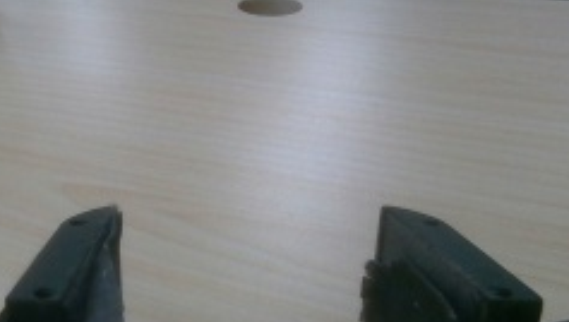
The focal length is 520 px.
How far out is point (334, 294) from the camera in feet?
0.65

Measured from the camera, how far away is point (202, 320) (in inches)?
7.01

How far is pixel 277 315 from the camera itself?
7.28 inches

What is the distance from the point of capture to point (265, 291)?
7.60 inches

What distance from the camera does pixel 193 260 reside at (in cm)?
20.2

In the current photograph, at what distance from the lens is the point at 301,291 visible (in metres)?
0.20

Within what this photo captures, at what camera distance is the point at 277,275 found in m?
0.20

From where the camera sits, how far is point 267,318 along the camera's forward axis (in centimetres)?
18.3
